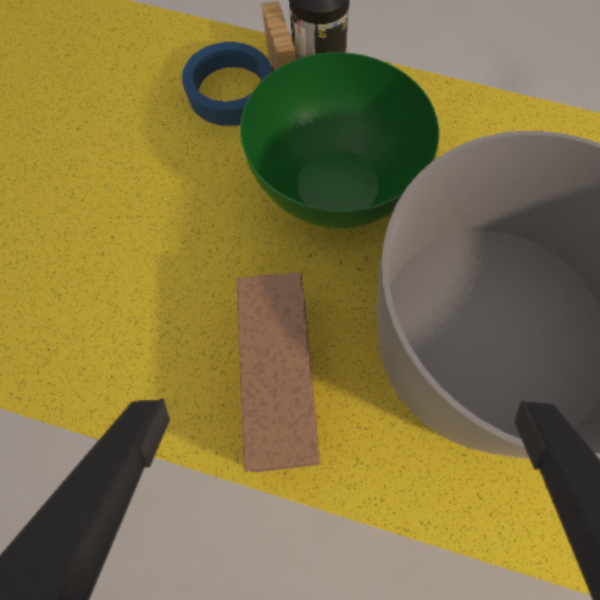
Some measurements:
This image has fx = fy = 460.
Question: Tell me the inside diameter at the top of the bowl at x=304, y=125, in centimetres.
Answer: 17

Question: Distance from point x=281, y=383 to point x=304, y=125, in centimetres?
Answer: 29

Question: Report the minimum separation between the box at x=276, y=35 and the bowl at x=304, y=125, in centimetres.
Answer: 5

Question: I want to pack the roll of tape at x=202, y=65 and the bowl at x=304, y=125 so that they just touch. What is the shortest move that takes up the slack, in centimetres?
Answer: 5

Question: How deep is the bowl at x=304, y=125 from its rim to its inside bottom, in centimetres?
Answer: 8

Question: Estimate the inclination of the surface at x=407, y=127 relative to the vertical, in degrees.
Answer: 25

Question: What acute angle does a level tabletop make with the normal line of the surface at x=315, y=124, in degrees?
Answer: 40

